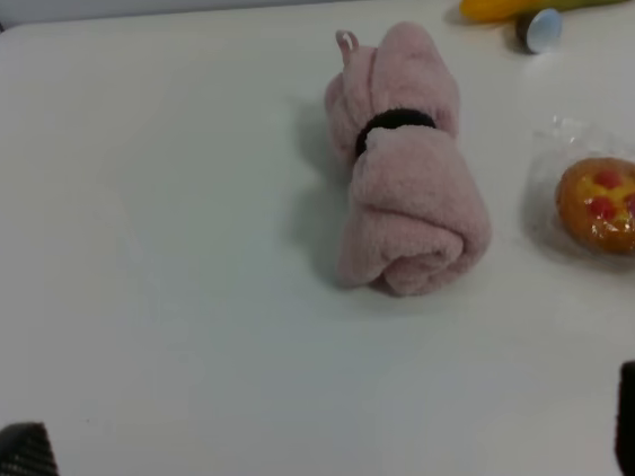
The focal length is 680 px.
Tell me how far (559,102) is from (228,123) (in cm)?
26.5

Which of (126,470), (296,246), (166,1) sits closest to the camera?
(126,470)

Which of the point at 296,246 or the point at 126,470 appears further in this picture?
the point at 296,246

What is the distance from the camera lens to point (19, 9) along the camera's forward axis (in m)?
0.647

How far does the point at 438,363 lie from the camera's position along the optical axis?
40.1 centimetres

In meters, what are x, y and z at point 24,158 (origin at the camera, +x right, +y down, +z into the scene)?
(-0.227, -0.062, 0.540)

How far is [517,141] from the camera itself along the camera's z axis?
1.701 ft

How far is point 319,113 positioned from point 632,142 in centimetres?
23.8

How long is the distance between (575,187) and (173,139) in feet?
0.990

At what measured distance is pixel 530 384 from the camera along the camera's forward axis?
1.278 feet

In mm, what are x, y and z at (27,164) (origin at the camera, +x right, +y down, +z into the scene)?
(-222, -57, 535)

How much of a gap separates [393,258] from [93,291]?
19.7cm

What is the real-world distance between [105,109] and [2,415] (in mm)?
271

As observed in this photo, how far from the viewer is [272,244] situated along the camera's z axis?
1.534 ft

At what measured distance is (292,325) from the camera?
1.393ft

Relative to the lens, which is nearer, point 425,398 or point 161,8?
point 425,398

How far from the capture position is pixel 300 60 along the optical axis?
60.3 centimetres

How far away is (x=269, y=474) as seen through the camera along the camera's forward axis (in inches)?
14.41

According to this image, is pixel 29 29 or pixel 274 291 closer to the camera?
pixel 274 291

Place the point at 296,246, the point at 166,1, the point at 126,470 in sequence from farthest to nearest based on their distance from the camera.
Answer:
the point at 166,1
the point at 296,246
the point at 126,470

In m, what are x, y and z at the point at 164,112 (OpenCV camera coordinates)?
(-0.126, -0.103, 0.567)

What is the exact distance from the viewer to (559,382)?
0.389 m

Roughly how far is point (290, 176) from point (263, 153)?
34 mm
